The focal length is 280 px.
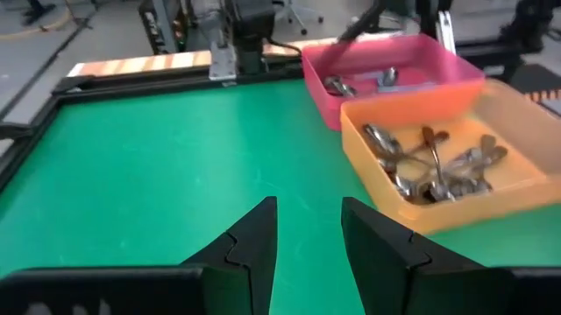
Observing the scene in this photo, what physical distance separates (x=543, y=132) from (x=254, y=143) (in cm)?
38.6

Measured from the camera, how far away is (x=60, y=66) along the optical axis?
7.889ft

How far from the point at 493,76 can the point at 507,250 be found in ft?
1.592

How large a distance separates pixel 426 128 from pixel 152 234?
0.405m

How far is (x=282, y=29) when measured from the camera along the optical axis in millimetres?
2640

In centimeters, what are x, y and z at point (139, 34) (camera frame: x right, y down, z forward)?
(-145.8, -127.9, 285.8)

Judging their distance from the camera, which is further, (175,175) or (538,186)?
(175,175)

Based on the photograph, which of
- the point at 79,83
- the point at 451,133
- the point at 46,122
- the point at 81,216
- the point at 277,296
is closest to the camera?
the point at 277,296

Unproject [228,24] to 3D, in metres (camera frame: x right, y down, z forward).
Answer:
(-0.101, -0.250, 0.518)

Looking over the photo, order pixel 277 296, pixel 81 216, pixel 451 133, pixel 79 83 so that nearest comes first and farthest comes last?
pixel 277 296, pixel 81 216, pixel 451 133, pixel 79 83

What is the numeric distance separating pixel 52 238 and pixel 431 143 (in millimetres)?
498

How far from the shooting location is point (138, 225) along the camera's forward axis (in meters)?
0.332

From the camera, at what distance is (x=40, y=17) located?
3244 mm

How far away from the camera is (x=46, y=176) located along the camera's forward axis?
0.393 m

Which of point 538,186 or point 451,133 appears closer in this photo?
point 538,186

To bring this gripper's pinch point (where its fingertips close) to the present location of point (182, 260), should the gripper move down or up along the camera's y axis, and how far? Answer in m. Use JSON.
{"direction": "down", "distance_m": 0.087}

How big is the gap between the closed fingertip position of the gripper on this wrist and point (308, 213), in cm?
23.4

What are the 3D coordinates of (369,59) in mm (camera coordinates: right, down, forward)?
(168, -198, 553)

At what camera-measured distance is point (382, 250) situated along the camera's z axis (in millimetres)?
71

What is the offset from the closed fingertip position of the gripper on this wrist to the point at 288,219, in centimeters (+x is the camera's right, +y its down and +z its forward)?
(-0.4, 5.0, 22.4)

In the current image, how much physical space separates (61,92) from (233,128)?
34.8cm

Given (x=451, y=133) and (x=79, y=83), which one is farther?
(x=79, y=83)

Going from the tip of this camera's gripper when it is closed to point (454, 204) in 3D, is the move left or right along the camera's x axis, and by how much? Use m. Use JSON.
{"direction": "right", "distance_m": 0.156}

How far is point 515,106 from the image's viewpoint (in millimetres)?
392

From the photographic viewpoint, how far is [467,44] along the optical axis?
2.049ft

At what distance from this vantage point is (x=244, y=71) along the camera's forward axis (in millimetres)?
557

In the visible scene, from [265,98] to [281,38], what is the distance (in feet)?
7.110
